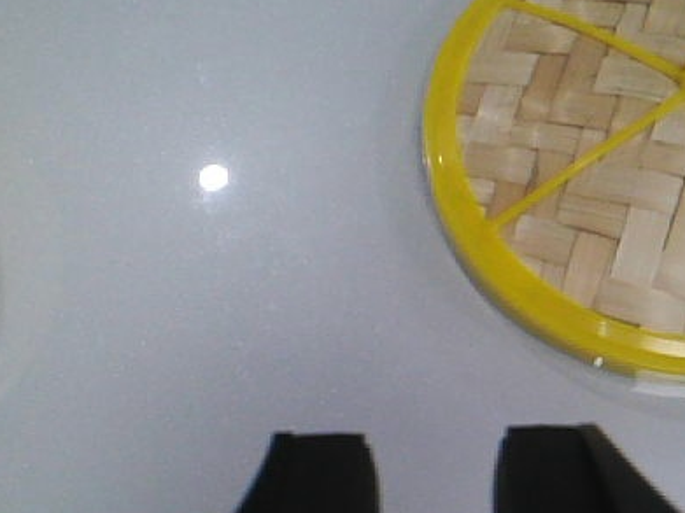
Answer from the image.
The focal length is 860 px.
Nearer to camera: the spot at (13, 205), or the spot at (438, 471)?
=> the spot at (438, 471)
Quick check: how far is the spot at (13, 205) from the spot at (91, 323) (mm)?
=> approximately 70 millimeters
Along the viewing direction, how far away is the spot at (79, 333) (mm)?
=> approximately 367 millimeters
